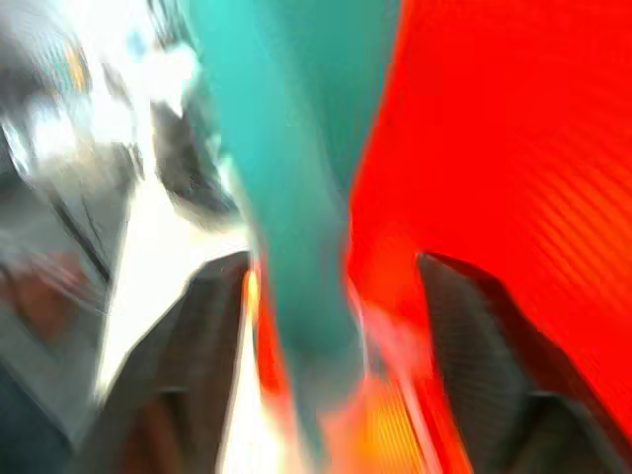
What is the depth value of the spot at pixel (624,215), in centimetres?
Somewhere near 9.8 centimetres.
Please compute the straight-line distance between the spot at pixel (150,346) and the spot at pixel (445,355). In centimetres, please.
6.1 centimetres
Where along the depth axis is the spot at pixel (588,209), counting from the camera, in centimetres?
Maybe 10.3 centimetres.
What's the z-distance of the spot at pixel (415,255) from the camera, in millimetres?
It's about 124 millimetres away.
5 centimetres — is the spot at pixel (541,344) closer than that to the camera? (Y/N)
N.
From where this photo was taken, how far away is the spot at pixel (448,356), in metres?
Around 0.085 metres.
